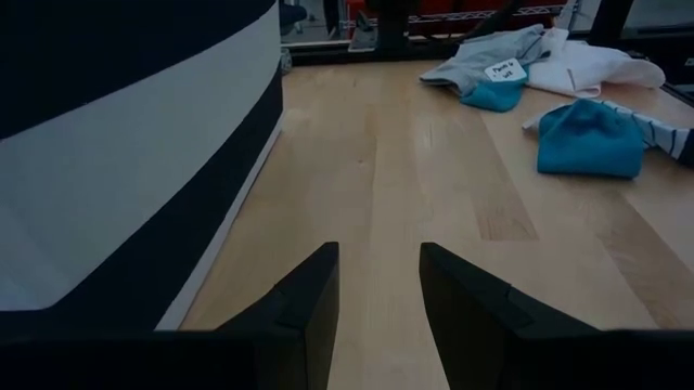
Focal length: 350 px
**gripper cam: up or down to line up with the bin at pixel (130, 172)? Return JSON.**
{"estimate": "up"}

**Along the approach axis only, how far from the fingertips to the bin at pixel (130, 172), in cm? Return JSON.**
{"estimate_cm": 6.1}

**What is the lateral distance, with direction, from the gripper tips to the bin at pixel (130, 172), in cm? Return JSON. Count right as positive.**
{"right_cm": -11.3}

